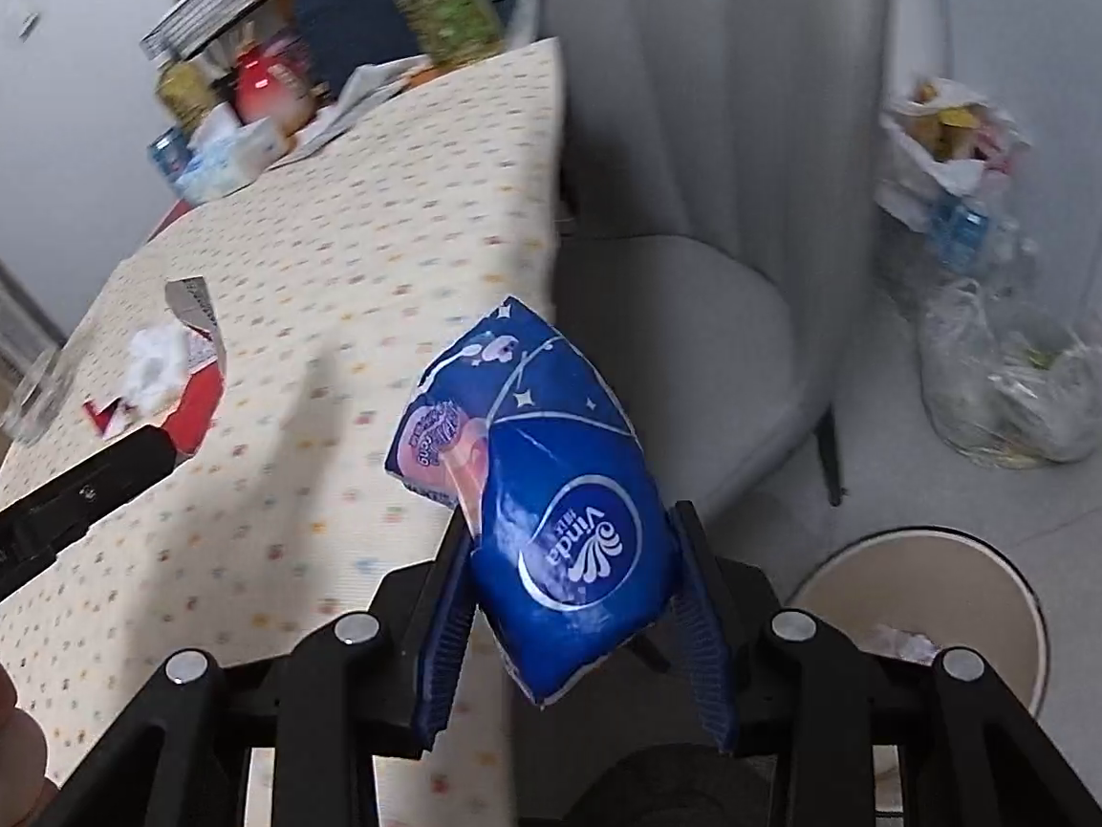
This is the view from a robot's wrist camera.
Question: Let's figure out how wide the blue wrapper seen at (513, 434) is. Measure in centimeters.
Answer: I'd put it at 3.6 cm.

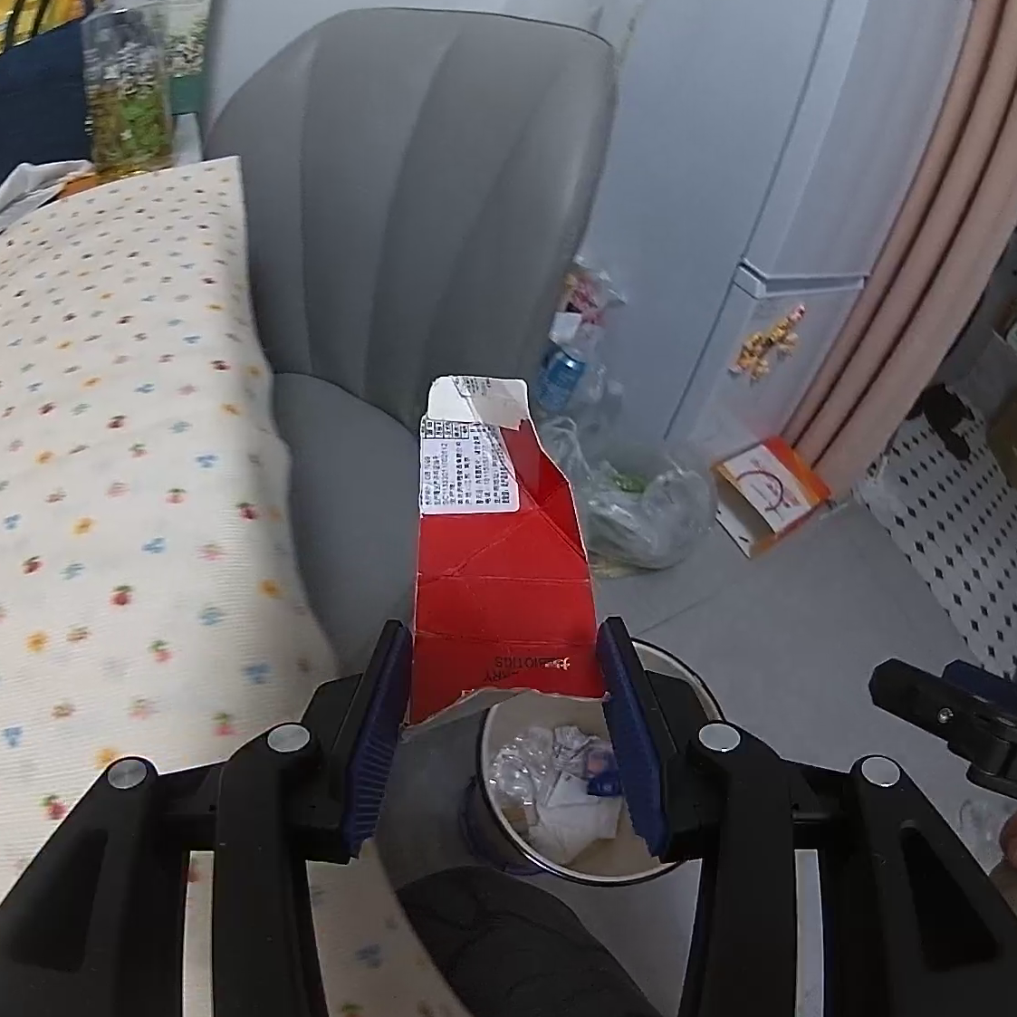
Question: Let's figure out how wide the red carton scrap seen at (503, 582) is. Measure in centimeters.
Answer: I'd put it at 4.4 cm.

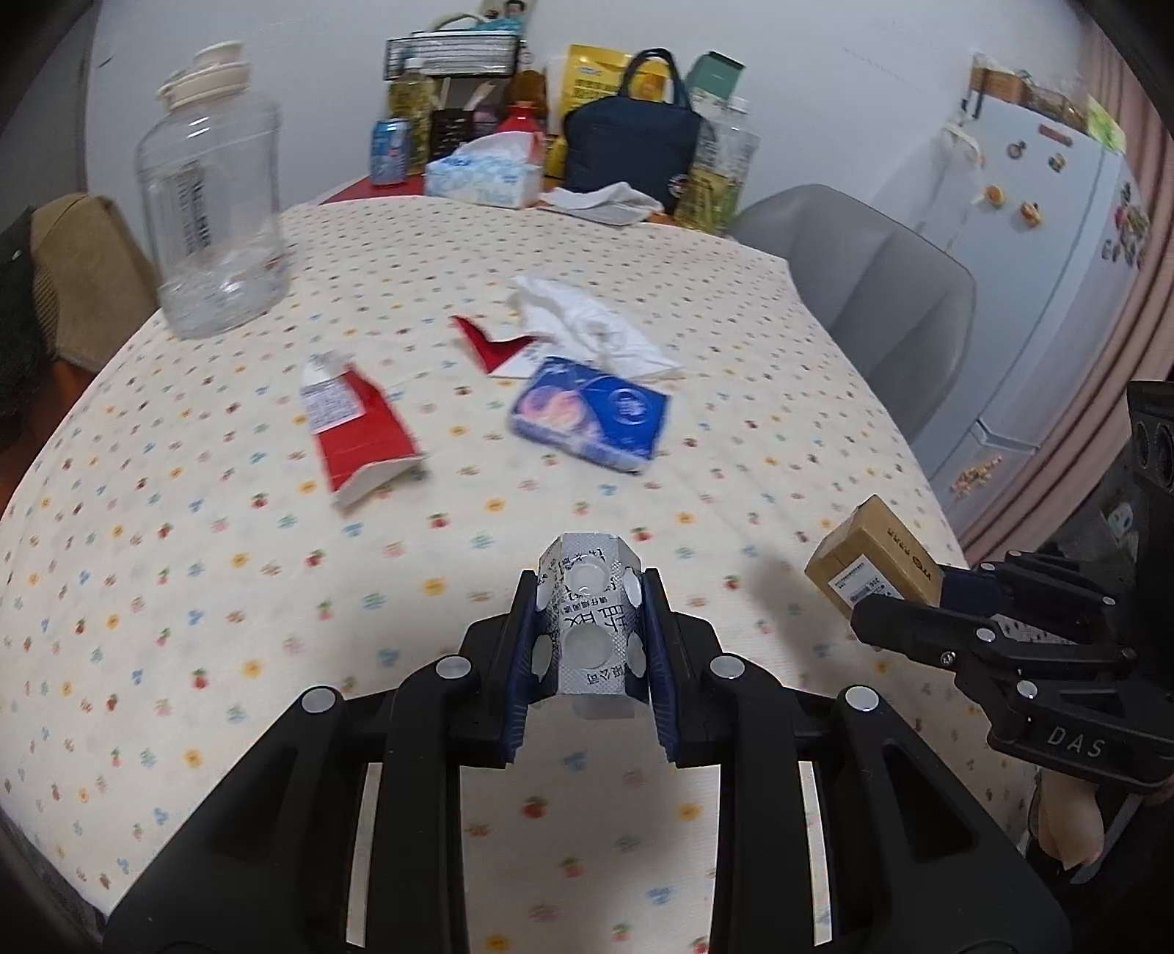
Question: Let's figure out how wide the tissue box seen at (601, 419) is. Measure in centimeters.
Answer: I'd put it at 7.2 cm.

